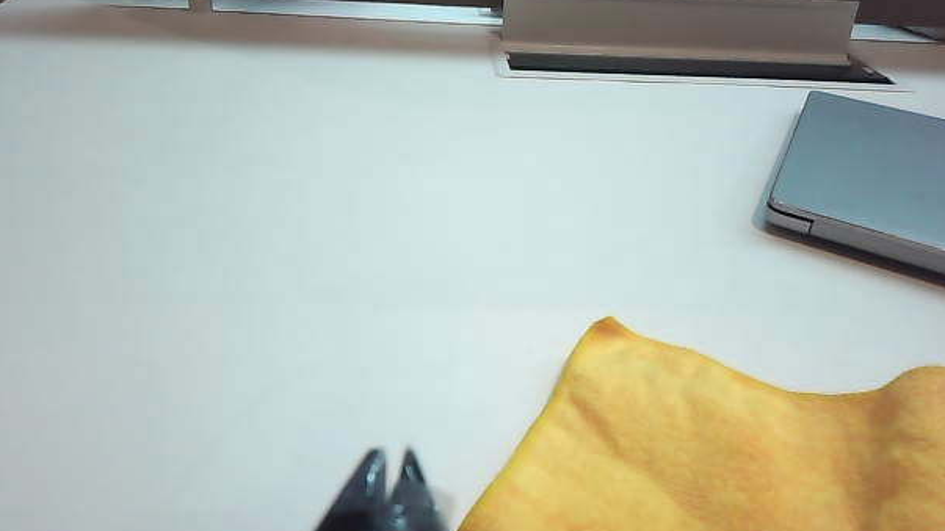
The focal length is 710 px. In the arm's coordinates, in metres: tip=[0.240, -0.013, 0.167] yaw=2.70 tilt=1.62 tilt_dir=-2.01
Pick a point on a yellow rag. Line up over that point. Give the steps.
Yellow rag: pixel (731, 465)
Where the gripper would land: below the picture
Offset right in the picture ≈ 0.113 m
Offset up in the picture ≈ 0.126 m
Picture right, in the arm's axes = (cos(yaw), sin(yaw)) = (cos(2.70), sin(2.70)) = (-0.904, 0.427)
Picture up, in the arm's axes = (-sin(yaw), cos(yaw)) = (-0.427, -0.904)
Move = offset right × picture right + offset up × picture up = 0.113 × (-0.904, 0.427) + 0.126 × (-0.427, -0.904) = (-0.156, -0.066) m
New position = tip + move = (0.240, -0.013) + (-0.156, -0.066) = (0.084, -0.079) m
Distance to move = √((-0.156)² + (-0.066)²) = 0.169 m
Lined up before the move (within 0.02 m)? 0.169 ≥ 0.02, so no
